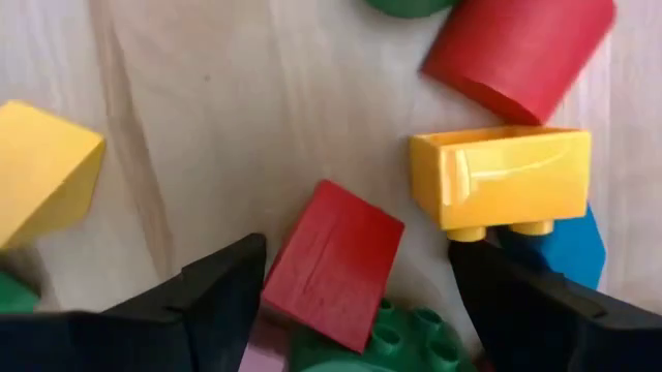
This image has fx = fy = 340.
**Question:** Depth of the red wedge block at [333, 261] from the viewer in inches? Roughly is fine. Digits only.
**Answer:** 3

**Question:** Does the yellow brick at [501, 177] sit beyond the 2.2in mark from the camera? Return a boolean.
**Answer:** True

**Question:** What's the camera's distance to the spot at [140, 282] in inches? Roughly is fine. Digits only.
**Answer:** 4

**Question:** Are the camera and the spot at [324, 182] separated by more than 7in? Return a boolean.
**Answer:** False

